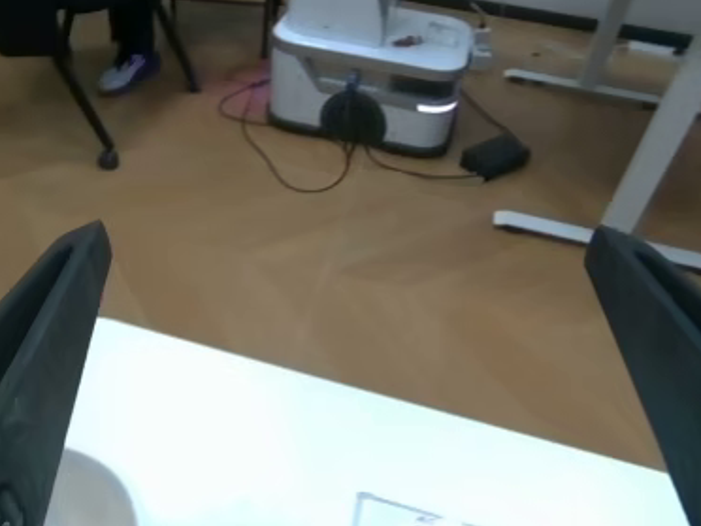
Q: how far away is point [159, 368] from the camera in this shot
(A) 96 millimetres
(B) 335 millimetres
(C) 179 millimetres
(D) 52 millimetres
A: B
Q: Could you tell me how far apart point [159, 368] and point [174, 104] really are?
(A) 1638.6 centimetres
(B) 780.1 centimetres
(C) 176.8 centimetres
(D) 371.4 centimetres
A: C
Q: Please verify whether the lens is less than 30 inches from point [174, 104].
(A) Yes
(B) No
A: B
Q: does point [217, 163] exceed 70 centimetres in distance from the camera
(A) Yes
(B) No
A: A
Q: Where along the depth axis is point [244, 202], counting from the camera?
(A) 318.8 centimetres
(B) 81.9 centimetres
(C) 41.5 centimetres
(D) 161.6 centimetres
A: D
